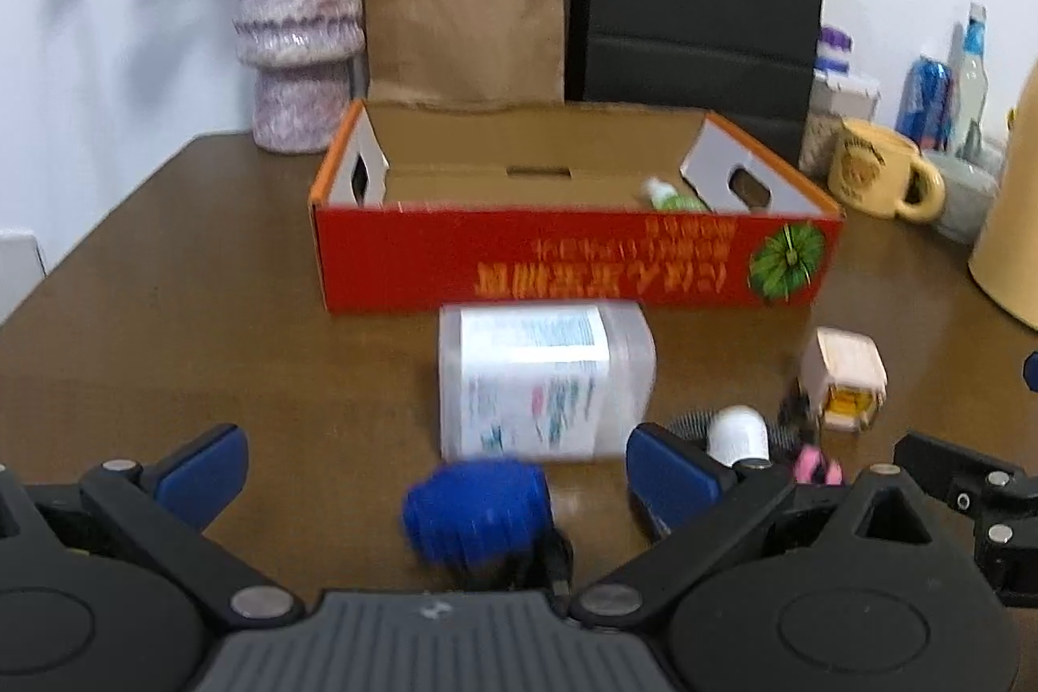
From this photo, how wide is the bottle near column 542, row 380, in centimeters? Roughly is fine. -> 9 cm
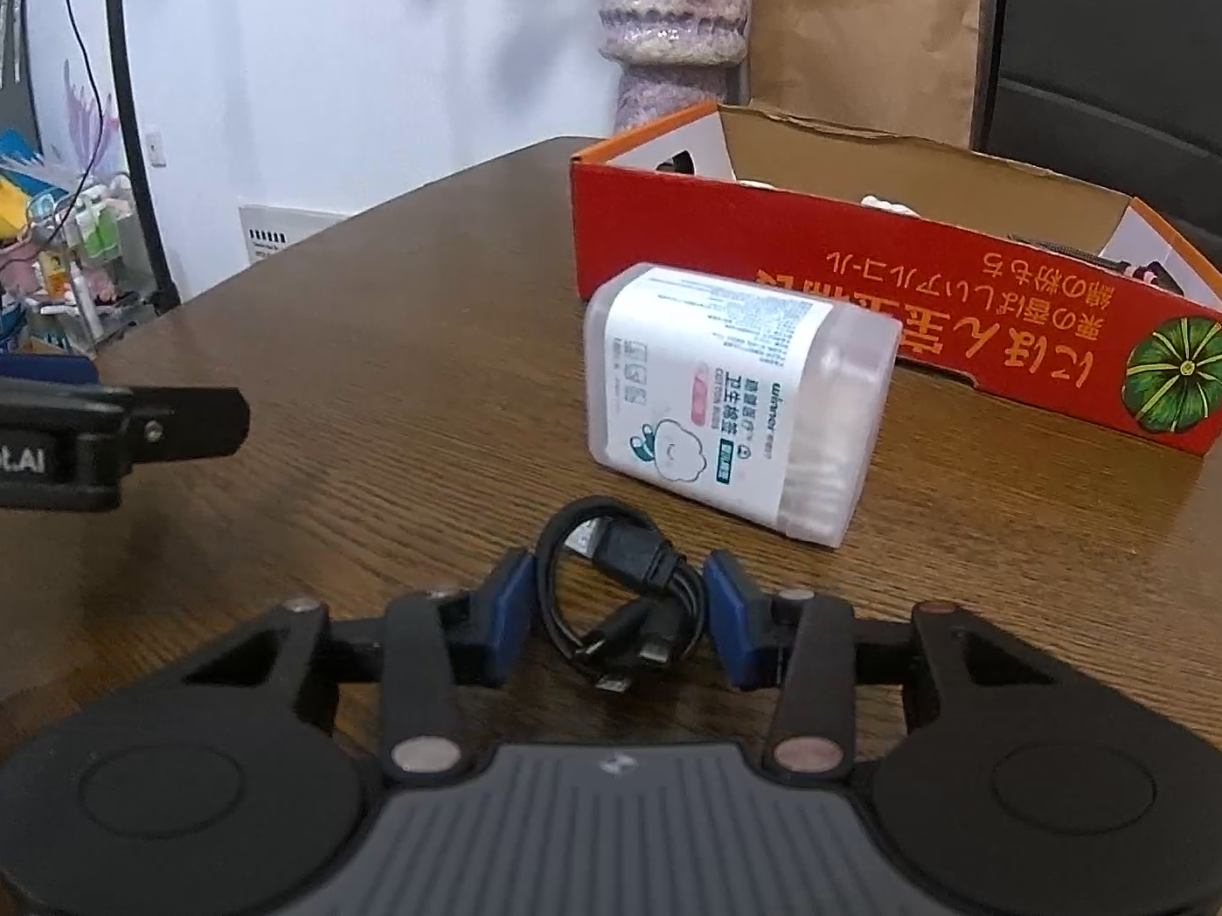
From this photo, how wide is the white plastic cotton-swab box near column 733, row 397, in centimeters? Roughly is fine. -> 8 cm
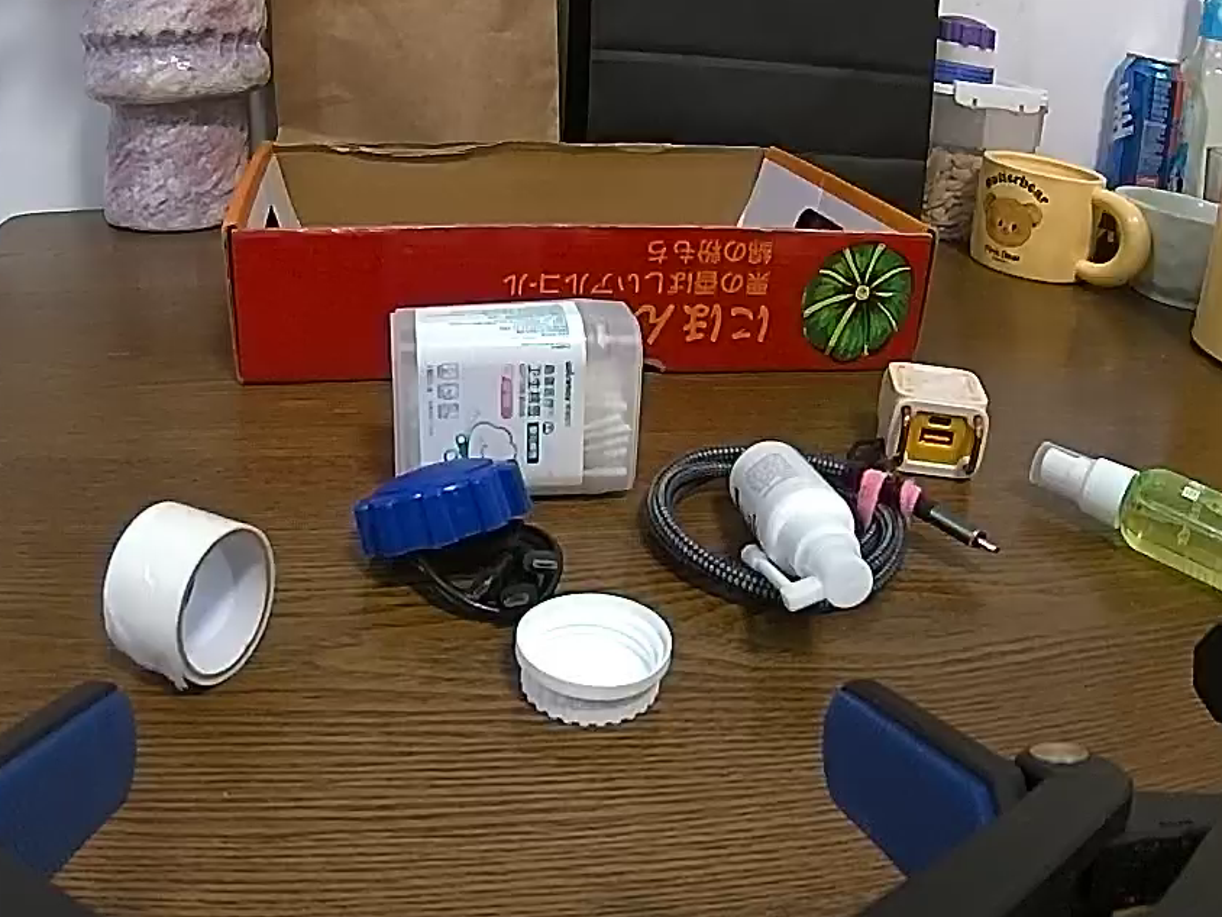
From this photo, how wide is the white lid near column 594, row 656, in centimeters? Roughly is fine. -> 4 cm
